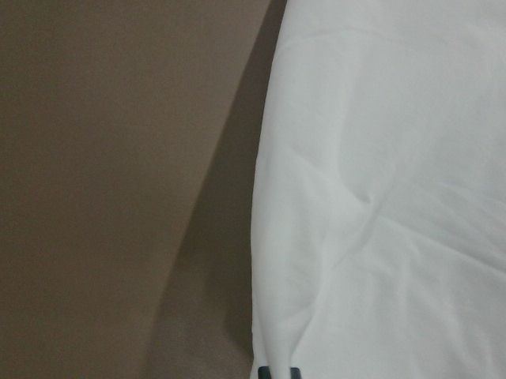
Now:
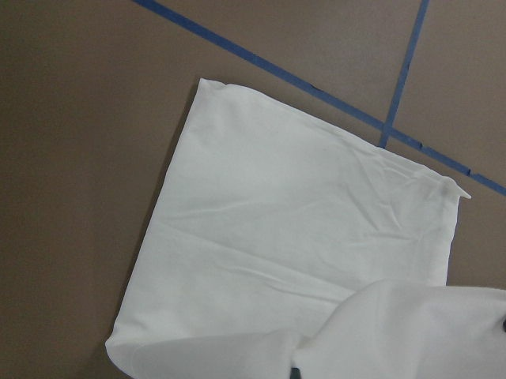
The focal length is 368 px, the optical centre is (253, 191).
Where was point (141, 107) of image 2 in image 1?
out of view
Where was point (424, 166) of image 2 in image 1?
out of view
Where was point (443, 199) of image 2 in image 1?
out of view
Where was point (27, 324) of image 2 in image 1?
out of view
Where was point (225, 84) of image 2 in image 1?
out of view
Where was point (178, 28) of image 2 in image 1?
out of view
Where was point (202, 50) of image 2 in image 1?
out of view
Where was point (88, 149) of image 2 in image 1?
out of view
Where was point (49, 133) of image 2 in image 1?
out of view
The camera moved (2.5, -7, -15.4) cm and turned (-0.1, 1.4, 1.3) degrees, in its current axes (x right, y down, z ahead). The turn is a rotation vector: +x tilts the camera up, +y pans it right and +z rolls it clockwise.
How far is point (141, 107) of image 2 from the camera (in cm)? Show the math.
In image 1: out of view, so can't triangulate
Depth by eye ≈ 33.5 cm
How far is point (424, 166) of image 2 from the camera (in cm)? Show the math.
In image 1: out of view, so can't triangulate
Depth by eye ≈ 41.8 cm
